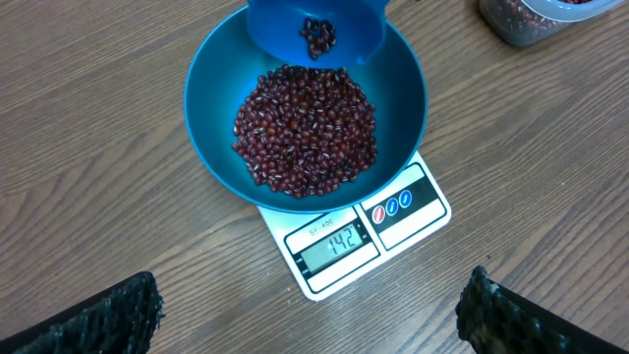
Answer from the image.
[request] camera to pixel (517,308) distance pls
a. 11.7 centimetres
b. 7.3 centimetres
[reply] b
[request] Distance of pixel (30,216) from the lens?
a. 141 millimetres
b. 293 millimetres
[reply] b
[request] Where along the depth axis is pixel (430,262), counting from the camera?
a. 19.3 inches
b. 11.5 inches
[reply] b
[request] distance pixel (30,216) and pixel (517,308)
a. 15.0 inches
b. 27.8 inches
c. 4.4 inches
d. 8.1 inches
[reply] a
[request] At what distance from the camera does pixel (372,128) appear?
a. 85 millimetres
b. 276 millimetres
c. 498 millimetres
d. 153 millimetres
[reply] b
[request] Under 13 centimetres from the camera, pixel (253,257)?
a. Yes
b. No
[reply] b
